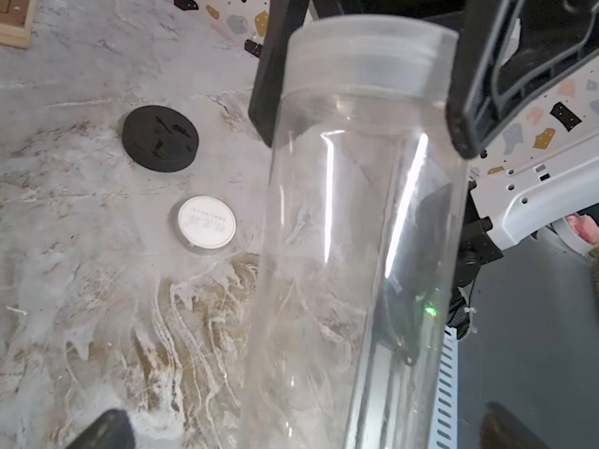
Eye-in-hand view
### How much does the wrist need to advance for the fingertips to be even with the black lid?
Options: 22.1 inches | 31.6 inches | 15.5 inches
15.5 inches

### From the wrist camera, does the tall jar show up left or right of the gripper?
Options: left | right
right

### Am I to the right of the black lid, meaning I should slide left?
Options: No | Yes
Yes

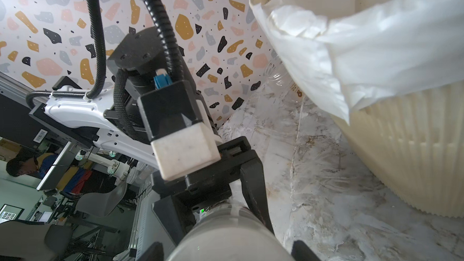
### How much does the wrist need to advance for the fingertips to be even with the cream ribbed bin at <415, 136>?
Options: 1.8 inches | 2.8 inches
1.8 inches

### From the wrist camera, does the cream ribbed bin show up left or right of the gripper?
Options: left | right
right

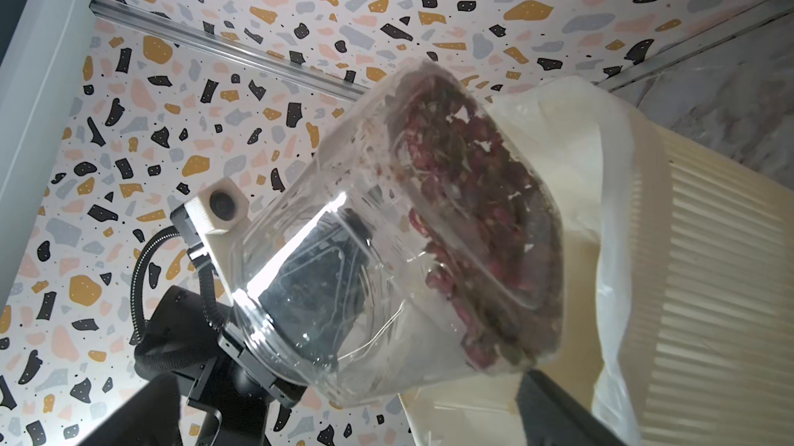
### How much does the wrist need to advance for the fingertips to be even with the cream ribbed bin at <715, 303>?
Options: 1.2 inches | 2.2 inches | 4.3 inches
2.2 inches

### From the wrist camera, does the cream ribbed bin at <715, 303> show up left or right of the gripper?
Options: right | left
right

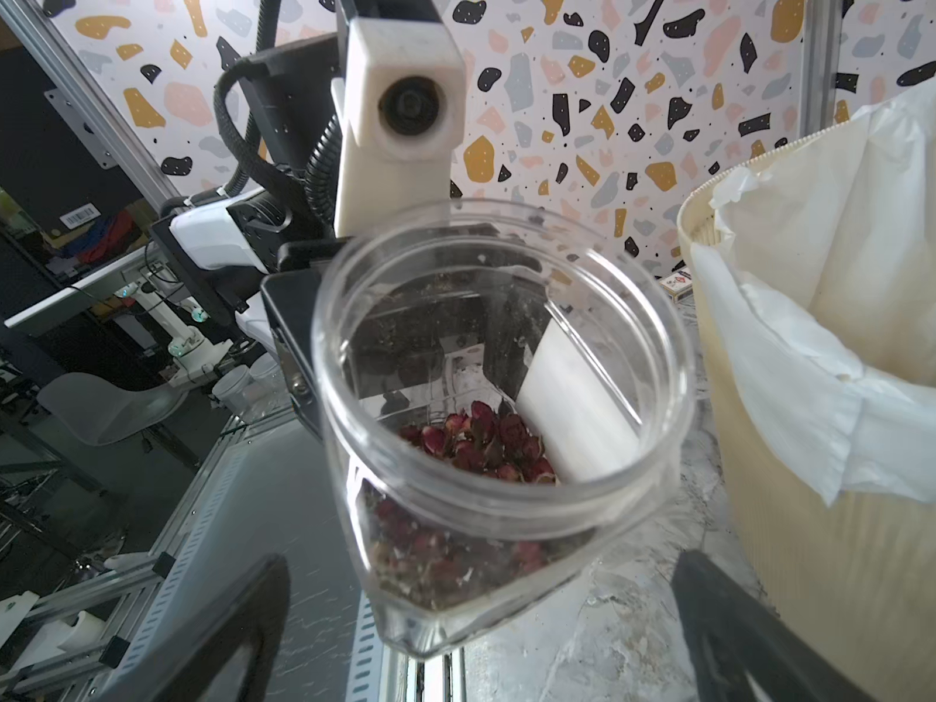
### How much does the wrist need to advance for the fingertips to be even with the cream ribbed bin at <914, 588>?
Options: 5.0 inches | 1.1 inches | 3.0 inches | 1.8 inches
1.8 inches

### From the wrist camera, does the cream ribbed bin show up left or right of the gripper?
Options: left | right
right

